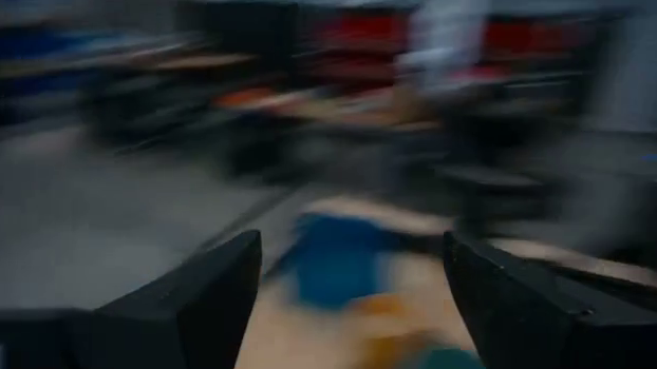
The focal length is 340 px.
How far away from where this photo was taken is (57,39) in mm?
3401

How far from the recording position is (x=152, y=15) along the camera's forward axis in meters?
3.527

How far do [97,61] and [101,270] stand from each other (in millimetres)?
2591

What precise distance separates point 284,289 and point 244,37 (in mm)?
3357

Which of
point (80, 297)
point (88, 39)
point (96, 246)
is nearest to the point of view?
point (80, 297)

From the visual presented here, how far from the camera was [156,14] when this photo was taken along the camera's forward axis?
352.2 cm

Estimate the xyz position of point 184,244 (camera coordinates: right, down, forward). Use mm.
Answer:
(-950, 393, 2239)

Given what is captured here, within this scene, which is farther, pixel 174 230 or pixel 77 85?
pixel 77 85

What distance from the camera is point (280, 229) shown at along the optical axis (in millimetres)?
2439

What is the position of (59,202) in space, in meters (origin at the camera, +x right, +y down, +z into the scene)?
(-2.065, 0.142, 2.593)

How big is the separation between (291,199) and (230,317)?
2.818 m

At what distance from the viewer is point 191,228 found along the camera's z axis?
2.412 m

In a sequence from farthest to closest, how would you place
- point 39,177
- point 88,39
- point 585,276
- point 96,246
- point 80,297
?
1. point 88,39
2. point 39,177
3. point 96,246
4. point 80,297
5. point 585,276

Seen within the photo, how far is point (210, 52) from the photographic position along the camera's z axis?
3.498 metres

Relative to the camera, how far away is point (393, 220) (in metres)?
0.794

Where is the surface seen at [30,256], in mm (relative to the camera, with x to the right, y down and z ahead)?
(-1776, 431, 2004)

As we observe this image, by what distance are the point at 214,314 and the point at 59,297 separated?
7.311 feet

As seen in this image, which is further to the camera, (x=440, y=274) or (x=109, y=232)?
(x=109, y=232)

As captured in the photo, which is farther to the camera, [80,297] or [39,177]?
[39,177]

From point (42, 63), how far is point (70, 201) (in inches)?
70.93

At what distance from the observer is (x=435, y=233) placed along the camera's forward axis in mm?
763

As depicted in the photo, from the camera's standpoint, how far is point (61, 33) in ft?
11.163

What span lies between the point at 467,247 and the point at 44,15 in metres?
4.620
